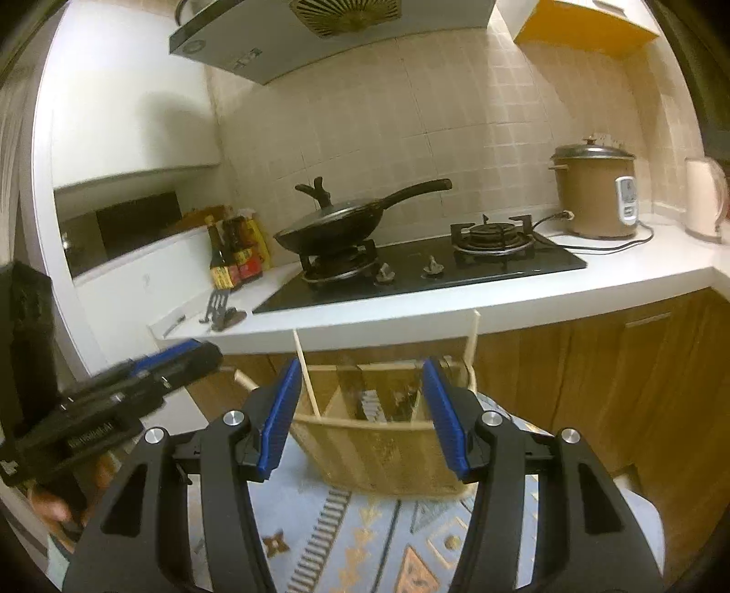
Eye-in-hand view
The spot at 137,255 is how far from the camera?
602 mm
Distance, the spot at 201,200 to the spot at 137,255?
553 mm
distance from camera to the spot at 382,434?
201 mm
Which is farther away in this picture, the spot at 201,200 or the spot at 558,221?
the spot at 201,200
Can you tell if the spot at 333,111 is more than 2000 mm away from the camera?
no
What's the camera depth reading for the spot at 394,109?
790 mm
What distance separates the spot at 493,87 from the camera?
673 mm
